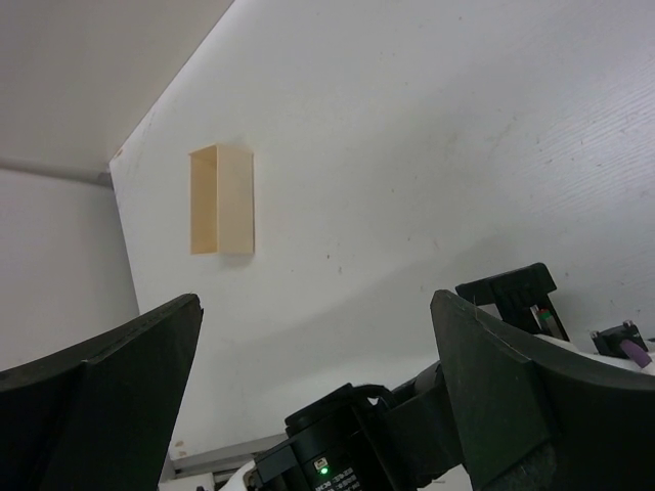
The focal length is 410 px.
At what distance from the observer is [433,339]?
0.459m

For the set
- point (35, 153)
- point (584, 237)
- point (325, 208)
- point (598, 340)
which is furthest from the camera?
point (35, 153)

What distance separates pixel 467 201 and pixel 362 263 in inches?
5.99

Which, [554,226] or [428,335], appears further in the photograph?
[428,335]

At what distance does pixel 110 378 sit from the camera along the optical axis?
0.289 feet

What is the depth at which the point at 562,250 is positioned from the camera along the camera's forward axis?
38.0 cm

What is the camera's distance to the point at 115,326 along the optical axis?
3.003ft

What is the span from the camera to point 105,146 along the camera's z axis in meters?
0.925

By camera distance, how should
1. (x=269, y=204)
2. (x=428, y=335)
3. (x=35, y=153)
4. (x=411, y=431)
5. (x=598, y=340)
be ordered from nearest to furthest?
1. (x=411, y=431)
2. (x=598, y=340)
3. (x=428, y=335)
4. (x=269, y=204)
5. (x=35, y=153)

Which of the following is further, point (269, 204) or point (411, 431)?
point (269, 204)

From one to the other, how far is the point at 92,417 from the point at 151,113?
2.952 ft

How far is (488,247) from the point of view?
42.2cm

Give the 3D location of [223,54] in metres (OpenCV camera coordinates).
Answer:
(-0.186, -0.340, 0.704)

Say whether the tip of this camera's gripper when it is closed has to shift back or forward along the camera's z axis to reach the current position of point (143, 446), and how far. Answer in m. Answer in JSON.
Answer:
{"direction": "back", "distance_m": 0.046}

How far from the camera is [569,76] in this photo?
378 mm

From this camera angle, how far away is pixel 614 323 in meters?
0.353

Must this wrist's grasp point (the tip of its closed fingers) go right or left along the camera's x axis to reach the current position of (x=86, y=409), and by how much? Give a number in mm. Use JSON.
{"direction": "left", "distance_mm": 43}

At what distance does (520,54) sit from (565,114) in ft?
0.261

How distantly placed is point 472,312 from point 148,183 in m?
0.870

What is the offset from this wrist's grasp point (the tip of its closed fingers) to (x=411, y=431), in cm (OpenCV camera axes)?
(5.0, 8.1, 7.1)

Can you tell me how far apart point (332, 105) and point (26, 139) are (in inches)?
27.12

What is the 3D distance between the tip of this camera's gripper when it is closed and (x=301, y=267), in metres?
0.437

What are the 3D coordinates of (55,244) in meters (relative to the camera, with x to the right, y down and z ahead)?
(-0.614, -0.008, 0.898)

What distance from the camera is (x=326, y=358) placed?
55.3cm

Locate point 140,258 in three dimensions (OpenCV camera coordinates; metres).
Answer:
(-0.410, 0.021, 0.874)

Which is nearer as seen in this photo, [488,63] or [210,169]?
[488,63]

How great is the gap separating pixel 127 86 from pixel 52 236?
1.274ft
